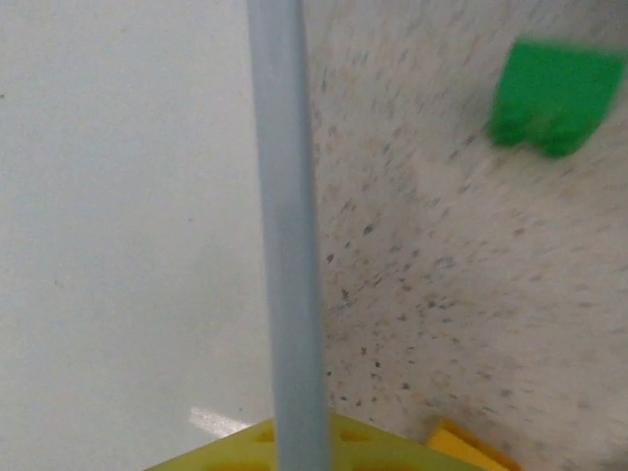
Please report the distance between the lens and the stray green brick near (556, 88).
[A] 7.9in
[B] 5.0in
[B] 5.0in
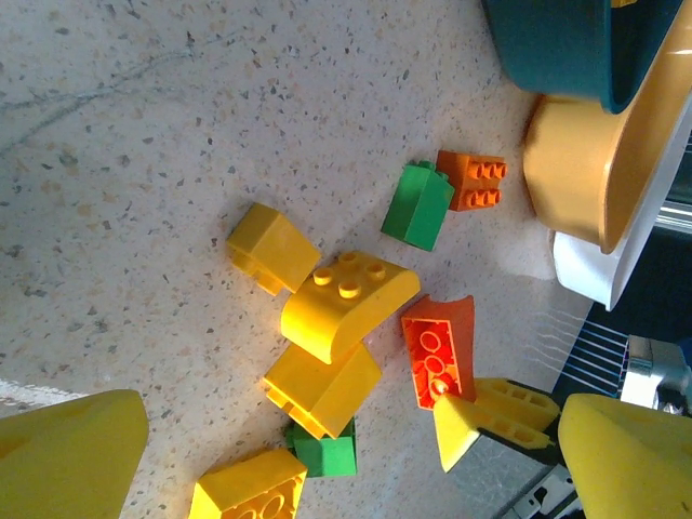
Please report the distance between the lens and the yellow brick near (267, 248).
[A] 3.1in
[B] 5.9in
[B] 5.9in
